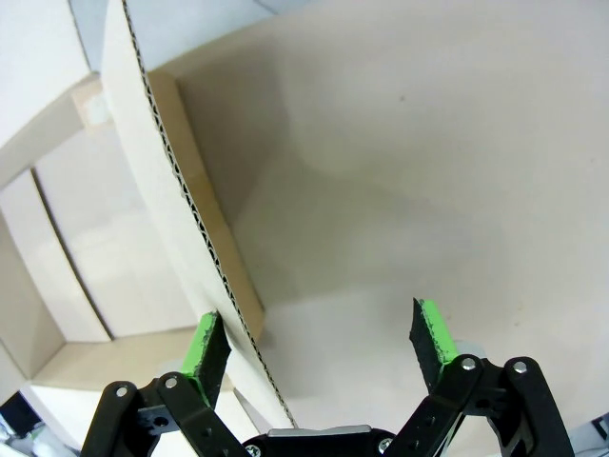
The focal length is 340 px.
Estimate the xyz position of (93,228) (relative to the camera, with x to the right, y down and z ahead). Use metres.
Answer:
(-0.238, -0.008, 0.339)

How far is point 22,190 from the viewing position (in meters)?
0.337

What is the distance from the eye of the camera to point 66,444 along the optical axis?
59.3 cm

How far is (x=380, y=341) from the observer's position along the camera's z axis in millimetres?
341

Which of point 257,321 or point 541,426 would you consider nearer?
point 541,426

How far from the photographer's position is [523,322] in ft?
1.013

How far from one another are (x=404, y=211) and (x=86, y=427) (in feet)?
1.522

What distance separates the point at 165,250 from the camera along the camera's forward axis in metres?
0.334

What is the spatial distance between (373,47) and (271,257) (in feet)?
0.679

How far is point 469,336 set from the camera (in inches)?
12.74

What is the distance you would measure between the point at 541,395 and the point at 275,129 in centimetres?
26.3

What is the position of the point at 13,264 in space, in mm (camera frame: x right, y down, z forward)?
(-412, 41, 363)

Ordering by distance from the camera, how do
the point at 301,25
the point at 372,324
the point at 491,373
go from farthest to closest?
the point at 372,324 → the point at 301,25 → the point at 491,373

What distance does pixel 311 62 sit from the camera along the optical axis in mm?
256

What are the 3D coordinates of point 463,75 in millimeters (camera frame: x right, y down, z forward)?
(128, -129, 239)

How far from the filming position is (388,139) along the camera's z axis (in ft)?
0.883

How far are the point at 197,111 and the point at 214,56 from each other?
0.052m

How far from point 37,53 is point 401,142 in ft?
0.948

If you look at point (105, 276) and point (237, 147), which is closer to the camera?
point (237, 147)

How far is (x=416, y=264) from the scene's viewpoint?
305 mm

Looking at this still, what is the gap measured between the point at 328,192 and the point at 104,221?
0.799ft

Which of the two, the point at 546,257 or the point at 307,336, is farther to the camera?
the point at 307,336

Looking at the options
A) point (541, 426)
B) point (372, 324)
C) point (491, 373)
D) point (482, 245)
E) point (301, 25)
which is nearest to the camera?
point (541, 426)
